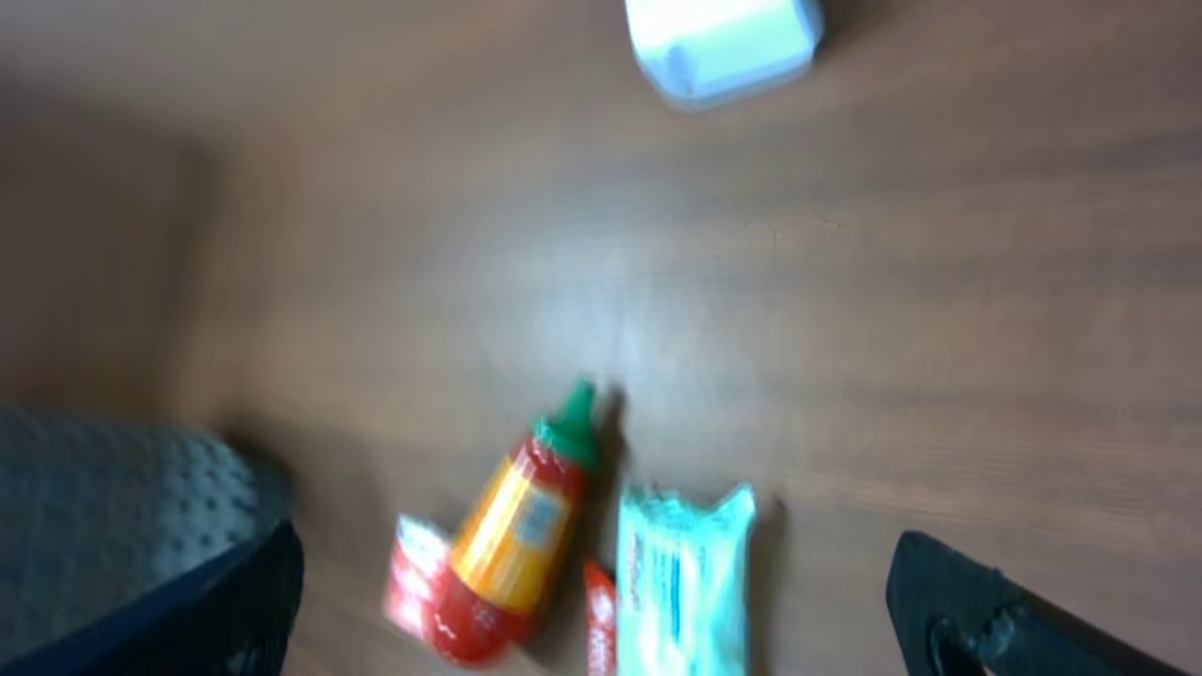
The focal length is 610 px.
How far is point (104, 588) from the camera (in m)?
0.481
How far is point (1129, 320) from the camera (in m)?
0.239
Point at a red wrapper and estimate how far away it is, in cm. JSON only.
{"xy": [598, 583], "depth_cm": 36.0}
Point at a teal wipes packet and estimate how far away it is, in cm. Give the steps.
Position in the image: (682, 541)
Endpoints: (618, 580), (744, 580)
Size in the image = 744 − 618 = 126 px
Actual size ≈ 6.6 cm
Depth = focal length × actual size / size in the image = 610 × 6.6 / 126 = 32.0 cm
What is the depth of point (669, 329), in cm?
36.6
